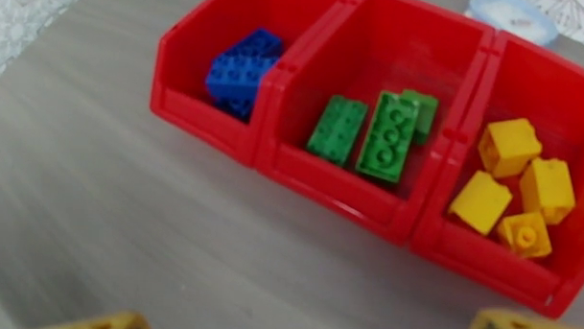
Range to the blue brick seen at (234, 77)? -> Estimated at 317 millimetres.
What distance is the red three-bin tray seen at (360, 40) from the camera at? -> Around 342 millimetres.
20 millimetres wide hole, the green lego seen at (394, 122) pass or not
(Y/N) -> N
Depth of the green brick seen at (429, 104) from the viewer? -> The depth is 324 millimetres.
